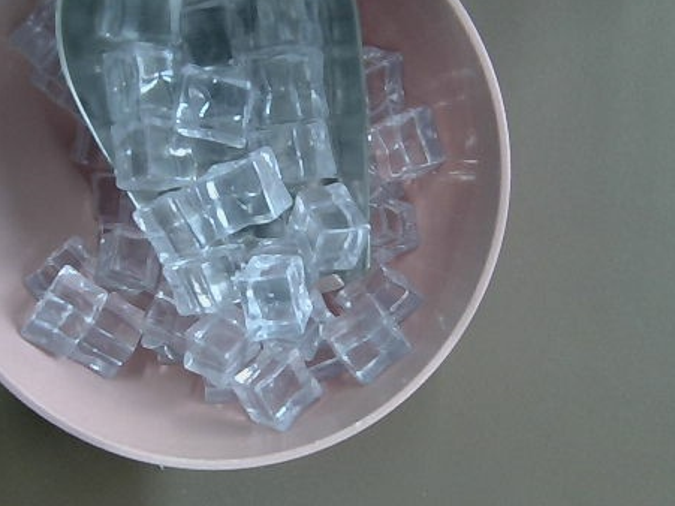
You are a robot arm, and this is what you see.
| depth to the point at <421, 75> (inches) | 10.8 |
| depth to the point at <204, 243> (inches) | 9.5 |
| depth to the point at <636, 473> (inches) | 13.9 |
| depth to the point at <321, 333> (inches) | 10.1 |
| depth to the point at <59, 491> (inches) | 12.6 |
| depth to the point at <24, 129> (inches) | 10.7 |
| depth of the point at <437, 295> (inches) | 10.4 |
